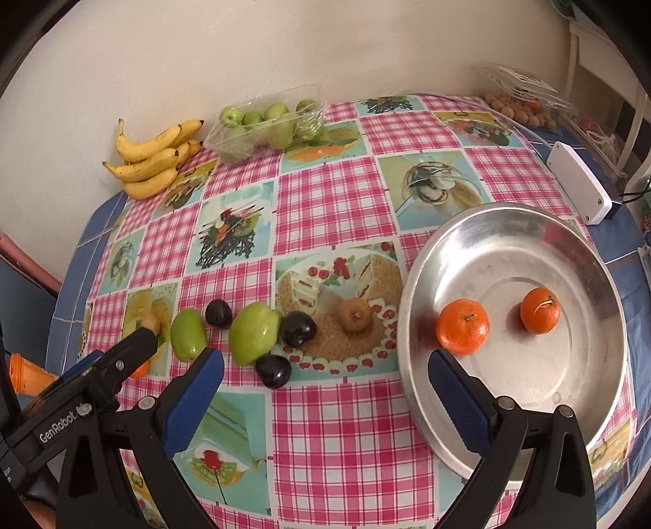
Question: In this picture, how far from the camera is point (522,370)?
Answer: 14.1 centimeters from the camera.

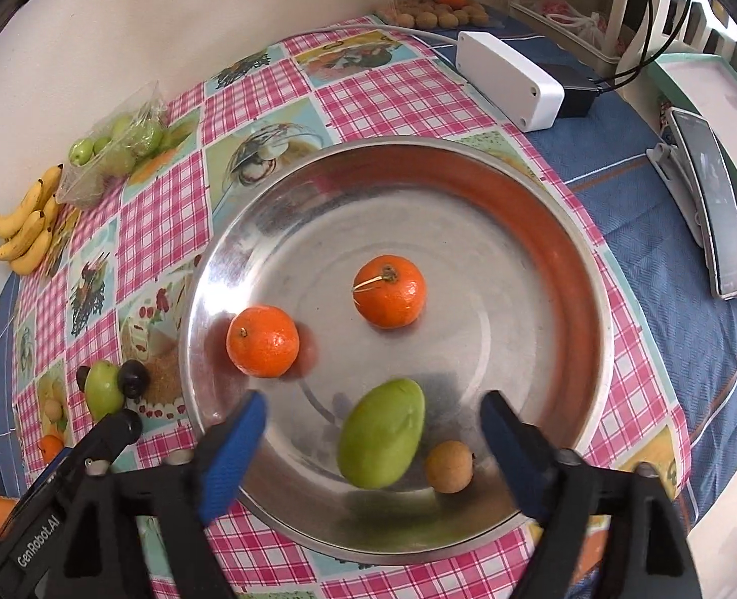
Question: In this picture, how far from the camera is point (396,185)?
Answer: 18.7 centimeters from the camera.

